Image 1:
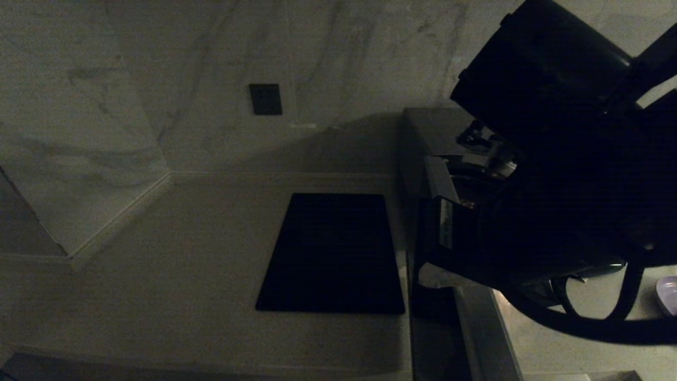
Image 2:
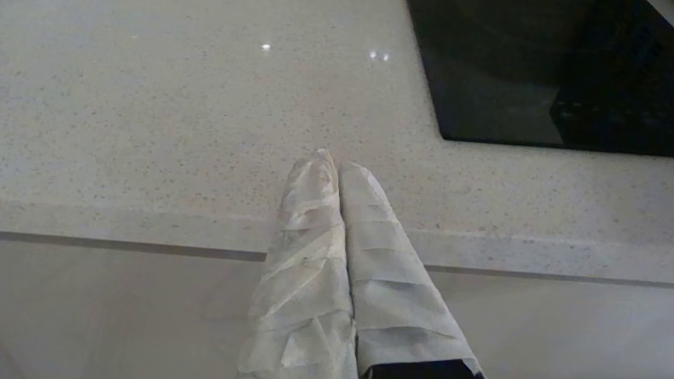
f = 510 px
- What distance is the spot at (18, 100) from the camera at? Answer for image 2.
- 45.5 cm
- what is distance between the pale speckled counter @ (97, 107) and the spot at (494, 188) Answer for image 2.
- 36.1 cm
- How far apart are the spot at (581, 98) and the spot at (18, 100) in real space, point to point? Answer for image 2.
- 54.6 cm
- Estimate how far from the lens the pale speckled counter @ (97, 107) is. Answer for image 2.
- 45.7 cm
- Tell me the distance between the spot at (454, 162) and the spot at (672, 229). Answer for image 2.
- 17.0 cm
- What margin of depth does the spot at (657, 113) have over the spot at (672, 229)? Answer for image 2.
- 10.3 cm
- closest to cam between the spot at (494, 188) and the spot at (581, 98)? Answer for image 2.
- the spot at (494, 188)
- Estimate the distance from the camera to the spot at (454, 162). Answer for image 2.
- 44.6 cm
